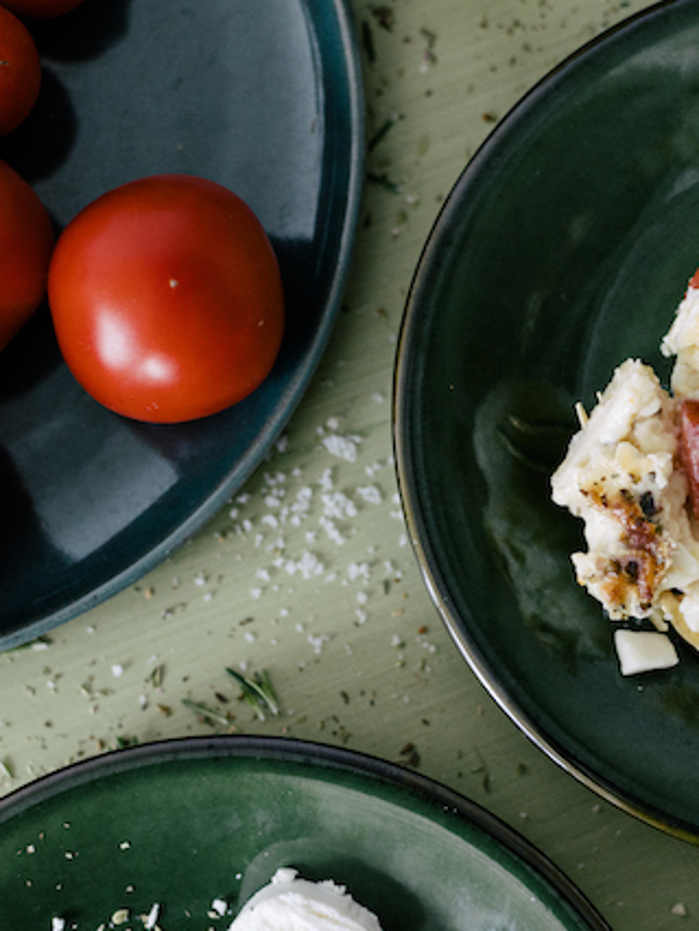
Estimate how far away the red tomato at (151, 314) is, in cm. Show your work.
Edges: (165, 174), (165, 424)
Physical size: about 5.8 cm
Size in the image = 424 - 174 = 250 px
Focal length: about 2520 px
Distance from the camera = focal length * physical size / size in the image = 2520 * 5.8 / 250 = 58.5 cm
